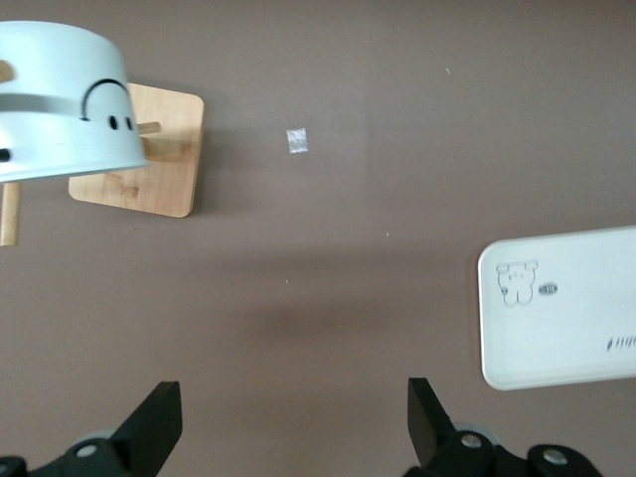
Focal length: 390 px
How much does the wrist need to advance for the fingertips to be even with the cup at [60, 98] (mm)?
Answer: 77 mm along the approach axis.
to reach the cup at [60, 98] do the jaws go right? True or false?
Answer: False.
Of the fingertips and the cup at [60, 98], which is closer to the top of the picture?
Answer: The cup at [60, 98] is nearer the top of the picture than the fingertips.
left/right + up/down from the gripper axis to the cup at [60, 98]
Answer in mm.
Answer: Go 146 mm left and 142 mm up.
